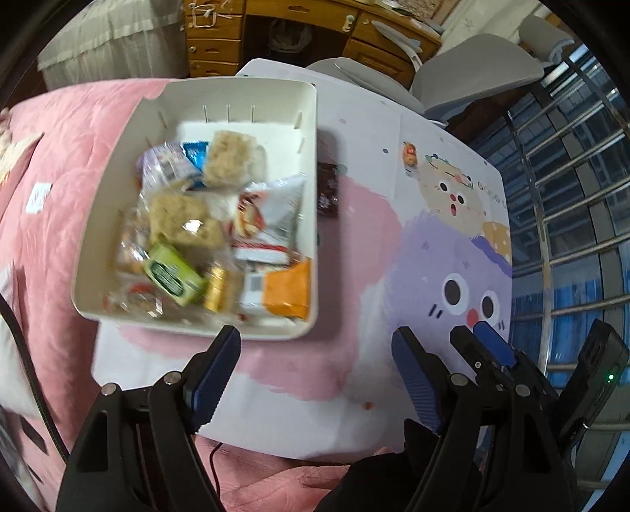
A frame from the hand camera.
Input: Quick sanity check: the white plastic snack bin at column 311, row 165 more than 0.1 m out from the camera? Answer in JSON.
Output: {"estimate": true}
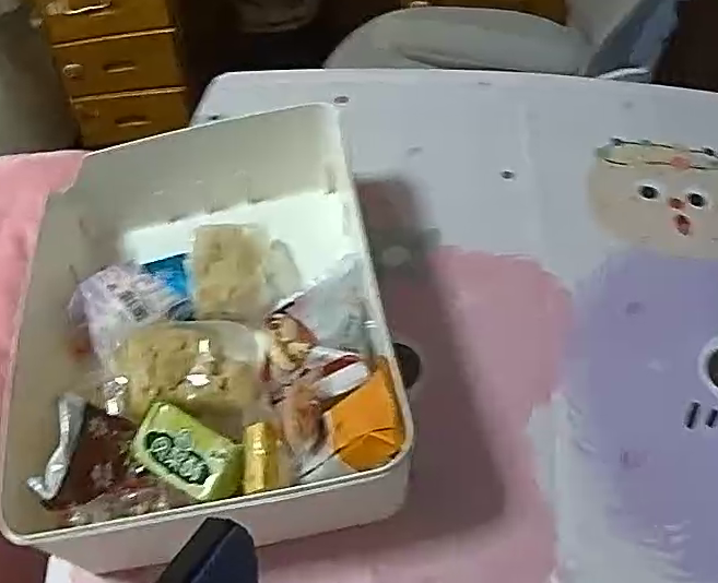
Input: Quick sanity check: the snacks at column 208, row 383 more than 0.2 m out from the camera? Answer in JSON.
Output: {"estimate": true}
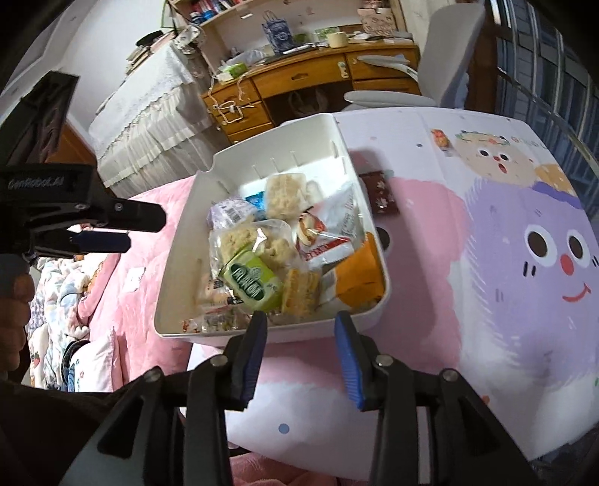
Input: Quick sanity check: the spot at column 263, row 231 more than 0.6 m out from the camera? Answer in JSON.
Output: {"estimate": false}
